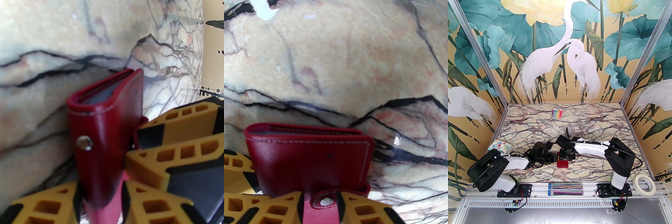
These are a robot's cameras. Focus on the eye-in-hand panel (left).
the card holder at <105, 129> distance from fingertips: 4.0 cm
